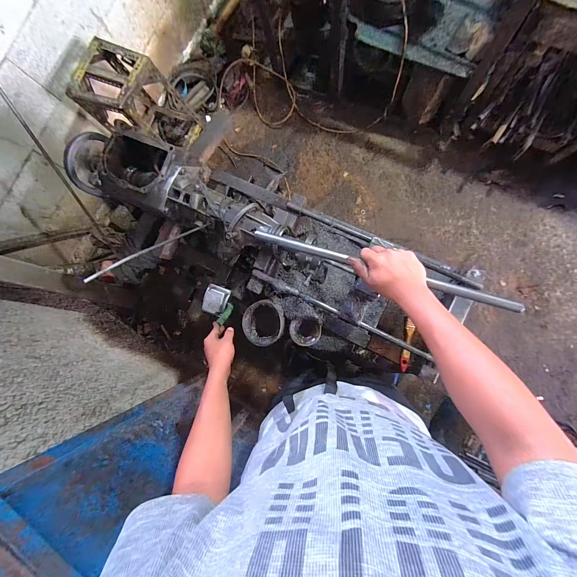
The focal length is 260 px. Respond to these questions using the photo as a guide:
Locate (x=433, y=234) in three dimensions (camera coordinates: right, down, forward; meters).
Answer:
(0.747, -0.277, 1.338)

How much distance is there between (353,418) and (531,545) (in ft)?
0.66

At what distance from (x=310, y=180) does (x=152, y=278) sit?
1.05 meters

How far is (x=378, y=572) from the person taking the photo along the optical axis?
184 millimetres

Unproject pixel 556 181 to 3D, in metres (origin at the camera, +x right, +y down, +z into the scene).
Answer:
(1.250, -0.500, 1.214)

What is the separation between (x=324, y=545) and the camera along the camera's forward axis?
0.21m

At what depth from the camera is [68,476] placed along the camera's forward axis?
613mm

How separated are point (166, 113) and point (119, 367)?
4.688 ft

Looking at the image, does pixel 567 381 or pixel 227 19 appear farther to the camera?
pixel 227 19

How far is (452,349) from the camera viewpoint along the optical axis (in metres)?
0.35

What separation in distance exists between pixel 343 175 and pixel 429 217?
19.51 inches

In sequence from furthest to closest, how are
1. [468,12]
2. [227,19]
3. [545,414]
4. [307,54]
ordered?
[227,19]
[307,54]
[468,12]
[545,414]

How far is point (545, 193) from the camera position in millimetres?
1248

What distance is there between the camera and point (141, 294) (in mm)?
1485

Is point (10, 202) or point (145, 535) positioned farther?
point (10, 202)

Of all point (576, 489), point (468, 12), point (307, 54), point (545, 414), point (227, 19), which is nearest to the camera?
point (576, 489)

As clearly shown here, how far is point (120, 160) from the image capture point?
71.2 cm

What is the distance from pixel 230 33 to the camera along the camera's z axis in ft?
5.30

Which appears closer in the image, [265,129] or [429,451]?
[429,451]

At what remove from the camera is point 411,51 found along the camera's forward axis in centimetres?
107.5

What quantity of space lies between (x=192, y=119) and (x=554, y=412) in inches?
91.19

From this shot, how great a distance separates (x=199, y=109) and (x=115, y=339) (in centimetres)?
136.4

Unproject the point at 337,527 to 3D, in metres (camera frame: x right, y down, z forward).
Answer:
(0.041, 0.200, 0.218)
